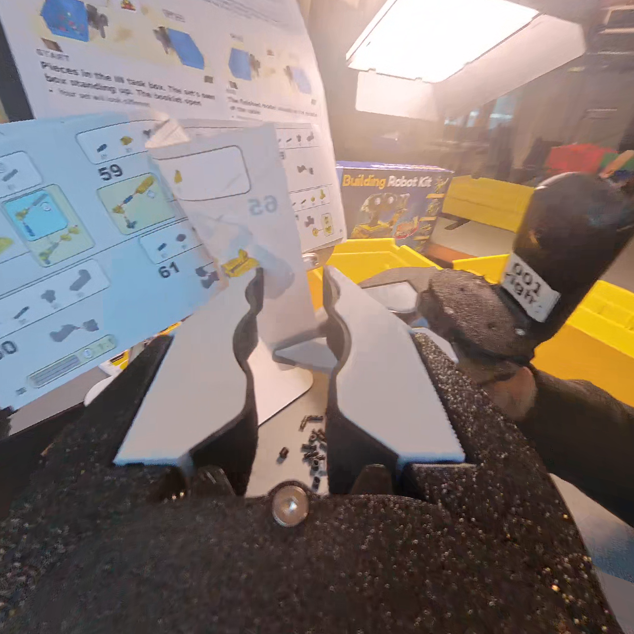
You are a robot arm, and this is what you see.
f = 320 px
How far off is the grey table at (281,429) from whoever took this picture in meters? 0.351 metres
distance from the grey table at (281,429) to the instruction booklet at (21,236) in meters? 0.278 metres
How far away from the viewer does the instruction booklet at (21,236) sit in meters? 0.165 metres
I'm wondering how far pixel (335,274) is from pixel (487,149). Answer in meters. 2.991 metres
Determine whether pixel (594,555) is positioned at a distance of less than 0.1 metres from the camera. no
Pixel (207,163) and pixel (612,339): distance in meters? 0.684 metres
